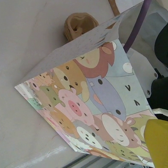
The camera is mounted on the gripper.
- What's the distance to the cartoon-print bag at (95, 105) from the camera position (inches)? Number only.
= 7.8
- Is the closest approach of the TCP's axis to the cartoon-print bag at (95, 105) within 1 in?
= nope
